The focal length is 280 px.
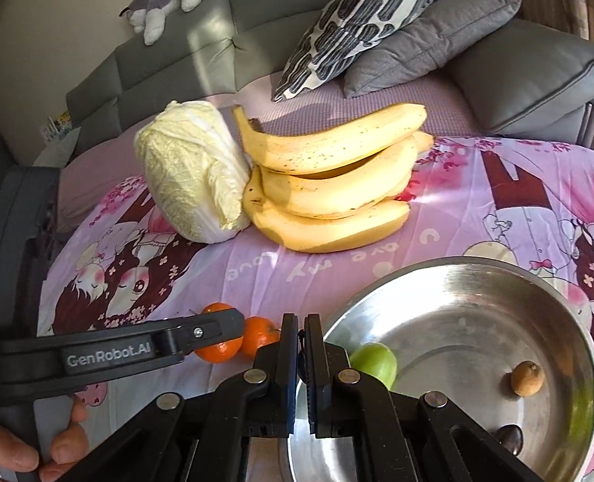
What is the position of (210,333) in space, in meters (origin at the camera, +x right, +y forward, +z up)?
(-0.046, 0.138, -0.049)

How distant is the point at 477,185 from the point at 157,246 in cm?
42.4

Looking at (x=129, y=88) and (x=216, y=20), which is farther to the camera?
(x=129, y=88)

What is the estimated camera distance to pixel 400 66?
418 mm

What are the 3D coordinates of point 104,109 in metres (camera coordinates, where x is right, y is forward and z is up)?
(-1.138, 1.230, 0.790)

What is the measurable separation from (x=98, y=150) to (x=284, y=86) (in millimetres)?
1233

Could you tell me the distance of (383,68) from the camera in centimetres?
42.8

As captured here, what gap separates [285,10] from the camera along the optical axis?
30.76 inches

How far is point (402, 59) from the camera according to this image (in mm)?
406

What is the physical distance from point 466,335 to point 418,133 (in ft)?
0.685

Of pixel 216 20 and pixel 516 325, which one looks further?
pixel 216 20

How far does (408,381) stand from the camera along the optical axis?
0.570 ft

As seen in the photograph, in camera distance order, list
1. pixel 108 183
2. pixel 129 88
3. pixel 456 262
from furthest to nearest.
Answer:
pixel 129 88, pixel 108 183, pixel 456 262

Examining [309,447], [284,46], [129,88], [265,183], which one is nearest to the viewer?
[309,447]

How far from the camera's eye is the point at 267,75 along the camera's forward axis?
0.876 meters

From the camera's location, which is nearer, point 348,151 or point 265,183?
point 348,151

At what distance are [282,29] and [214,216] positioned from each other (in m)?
0.905

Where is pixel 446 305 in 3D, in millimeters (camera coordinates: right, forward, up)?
(119, 196, -51)

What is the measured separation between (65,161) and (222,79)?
1.327 metres

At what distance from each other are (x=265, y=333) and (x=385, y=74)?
483 millimetres

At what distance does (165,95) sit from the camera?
105.8 cm

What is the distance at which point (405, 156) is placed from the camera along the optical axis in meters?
0.243

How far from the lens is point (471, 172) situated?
0.286 metres
